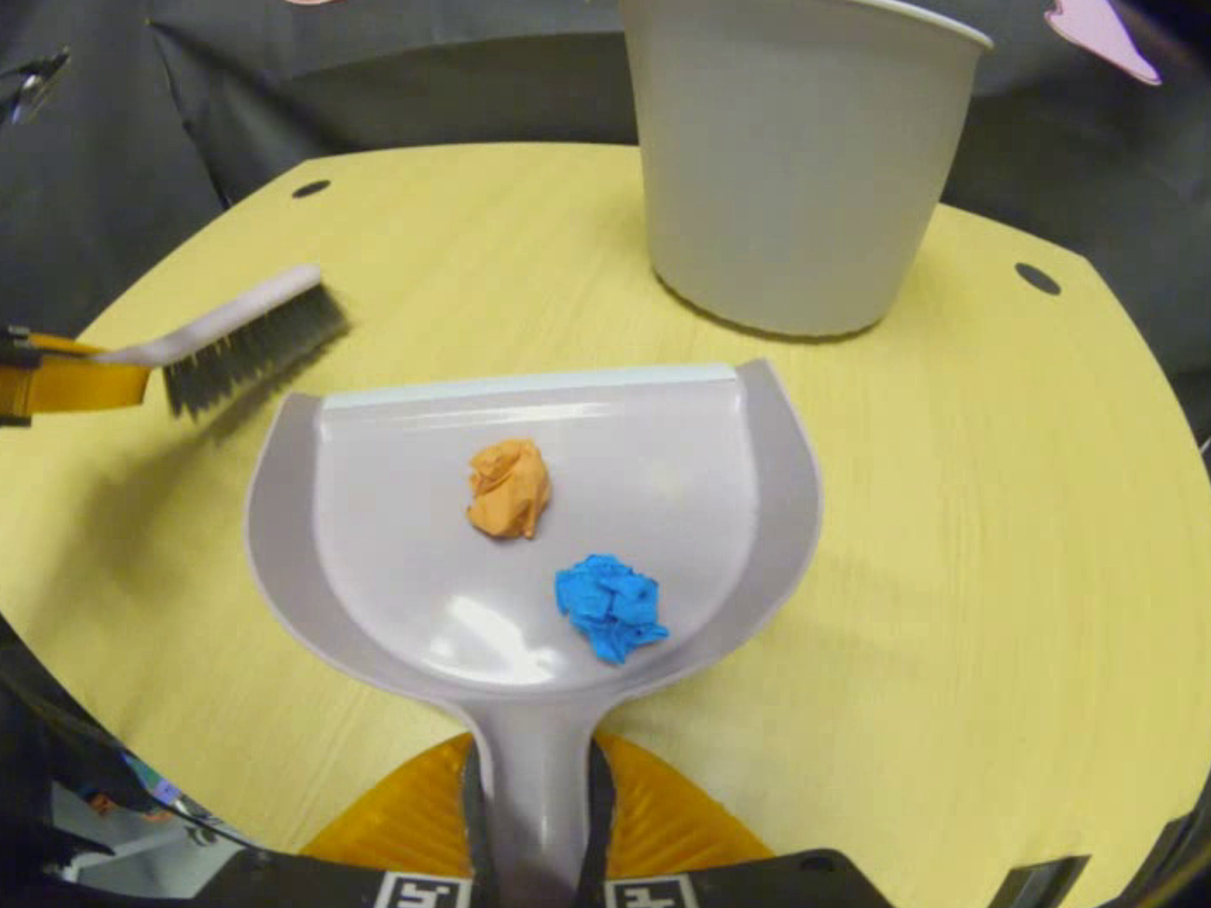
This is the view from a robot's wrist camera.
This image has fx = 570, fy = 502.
For the blue scrap seen at (x=606, y=597), the width is 0.03 m.
The distance from the camera to the blue scrap seen at (x=606, y=597) is 0.17 m.
